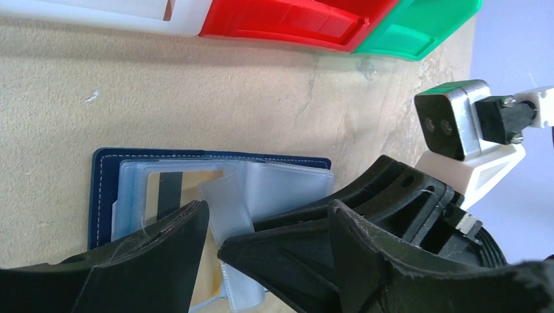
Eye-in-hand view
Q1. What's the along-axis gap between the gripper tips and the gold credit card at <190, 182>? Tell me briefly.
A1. The gold credit card at <190, 182>: 0.6 in.

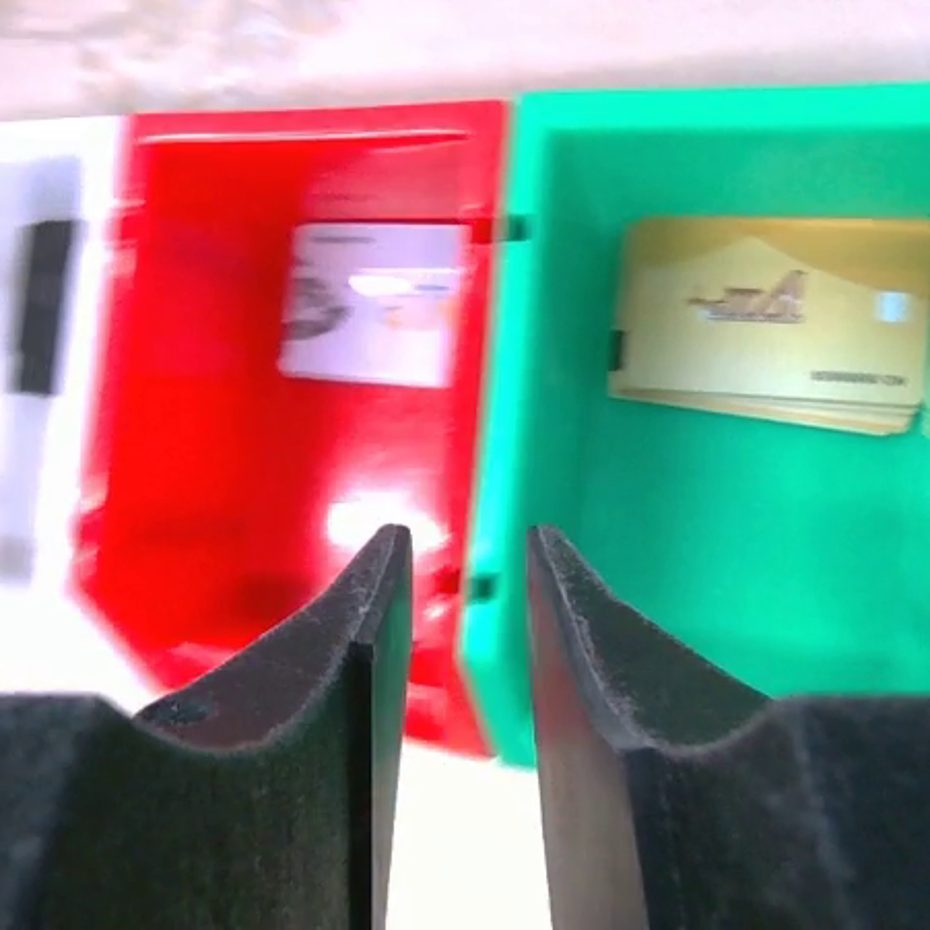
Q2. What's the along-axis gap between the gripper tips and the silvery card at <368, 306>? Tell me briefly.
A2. The silvery card at <368, 306>: 6.3 in.

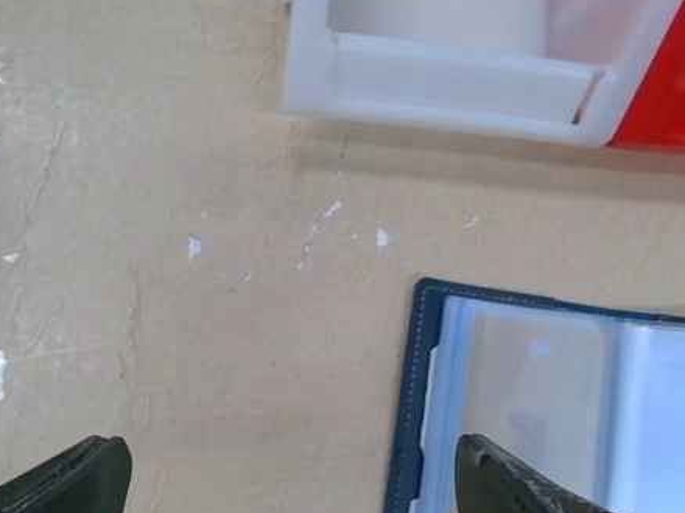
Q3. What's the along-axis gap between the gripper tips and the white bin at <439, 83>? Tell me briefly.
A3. The white bin at <439, 83>: 5.2 in.

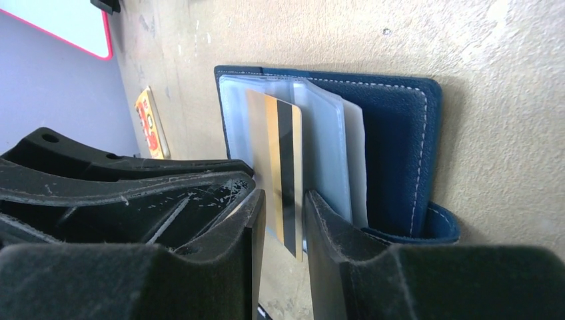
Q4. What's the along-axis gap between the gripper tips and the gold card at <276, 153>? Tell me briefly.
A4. The gold card at <276, 153>: 0.7 in.

